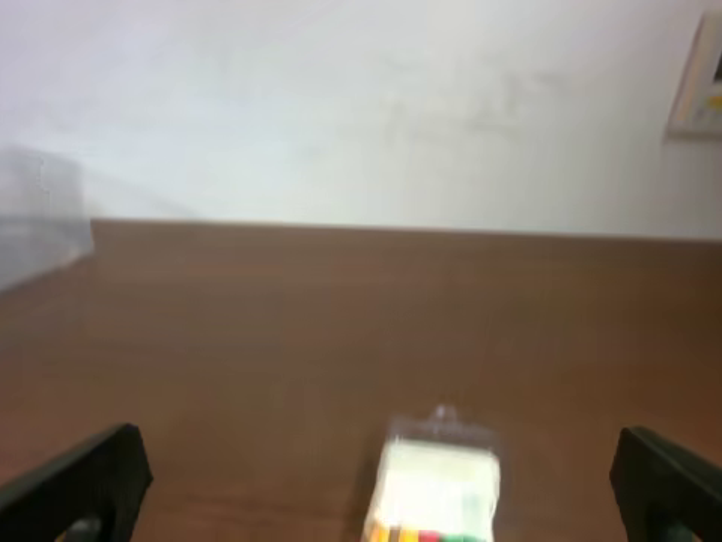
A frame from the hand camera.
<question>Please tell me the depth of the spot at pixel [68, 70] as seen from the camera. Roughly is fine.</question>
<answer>Looks like 56 cm.</answer>
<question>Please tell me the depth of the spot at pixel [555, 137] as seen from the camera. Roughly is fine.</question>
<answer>Looks like 57 cm.</answer>
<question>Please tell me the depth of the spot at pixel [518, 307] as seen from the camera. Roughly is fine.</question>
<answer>Looks like 47 cm.</answer>
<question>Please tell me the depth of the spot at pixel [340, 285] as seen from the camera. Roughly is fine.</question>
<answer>Looks like 50 cm.</answer>
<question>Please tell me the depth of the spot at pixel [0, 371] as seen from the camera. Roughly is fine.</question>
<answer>Looks like 39 cm.</answer>
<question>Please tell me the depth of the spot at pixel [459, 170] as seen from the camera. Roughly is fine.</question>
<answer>Looks like 59 cm.</answer>
